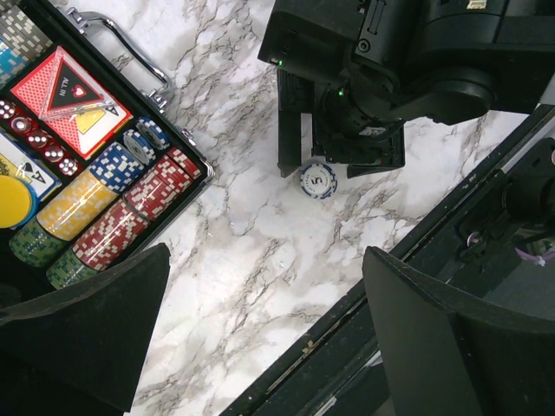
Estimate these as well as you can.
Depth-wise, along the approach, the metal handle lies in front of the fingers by twenty-eight centimetres.
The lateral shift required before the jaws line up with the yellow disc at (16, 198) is twenty-five centimetres to the left.
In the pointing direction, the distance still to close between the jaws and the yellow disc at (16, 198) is thirteen centimetres.
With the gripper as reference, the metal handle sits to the left.
